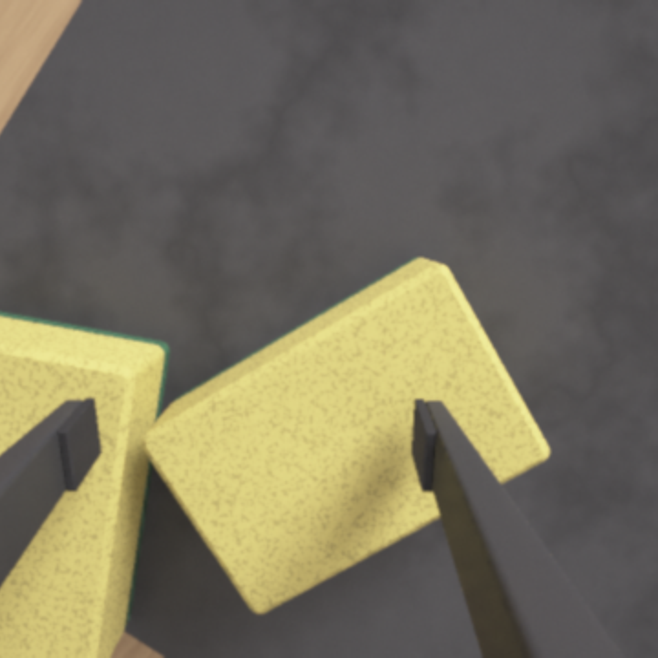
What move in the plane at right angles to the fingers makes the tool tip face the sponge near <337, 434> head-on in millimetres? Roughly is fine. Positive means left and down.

(-21, +5)

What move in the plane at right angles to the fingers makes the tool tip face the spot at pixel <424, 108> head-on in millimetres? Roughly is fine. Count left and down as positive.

(-48, -77)

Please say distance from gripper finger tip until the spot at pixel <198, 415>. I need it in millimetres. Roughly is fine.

17

